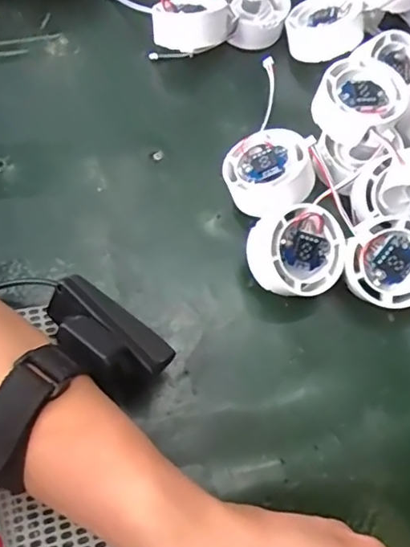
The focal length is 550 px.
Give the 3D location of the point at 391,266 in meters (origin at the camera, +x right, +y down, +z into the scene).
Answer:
(0.110, -0.004, 0.336)

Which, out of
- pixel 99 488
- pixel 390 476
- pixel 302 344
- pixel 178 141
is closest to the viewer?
pixel 99 488

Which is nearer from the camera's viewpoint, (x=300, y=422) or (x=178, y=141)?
(x=300, y=422)

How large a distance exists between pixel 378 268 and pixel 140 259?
14.6 cm

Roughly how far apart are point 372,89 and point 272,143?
72mm

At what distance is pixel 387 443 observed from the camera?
0.32 meters

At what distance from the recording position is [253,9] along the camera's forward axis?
420mm

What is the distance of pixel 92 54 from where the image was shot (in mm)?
429

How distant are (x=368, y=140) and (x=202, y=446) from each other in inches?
8.62

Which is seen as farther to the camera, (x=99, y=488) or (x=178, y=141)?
(x=178, y=141)

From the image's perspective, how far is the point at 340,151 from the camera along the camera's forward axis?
388mm

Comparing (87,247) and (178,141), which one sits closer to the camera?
(87,247)

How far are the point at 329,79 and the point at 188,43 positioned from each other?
0.11 m

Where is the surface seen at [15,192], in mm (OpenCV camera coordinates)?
(-129, -55, 362)

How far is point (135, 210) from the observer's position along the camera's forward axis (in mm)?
365

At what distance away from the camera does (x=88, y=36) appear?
0.43m

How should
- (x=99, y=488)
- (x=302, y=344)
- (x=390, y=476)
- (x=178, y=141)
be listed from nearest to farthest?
(x=99, y=488) → (x=390, y=476) → (x=302, y=344) → (x=178, y=141)

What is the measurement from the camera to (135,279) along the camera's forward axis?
34.5 cm

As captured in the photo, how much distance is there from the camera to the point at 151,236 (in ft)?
1.18

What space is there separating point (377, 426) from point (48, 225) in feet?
0.77

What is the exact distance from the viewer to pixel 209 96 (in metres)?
0.42

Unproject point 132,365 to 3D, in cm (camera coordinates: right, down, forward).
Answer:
(-3.7, 4.7, 27.7)

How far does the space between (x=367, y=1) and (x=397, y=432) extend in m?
0.30
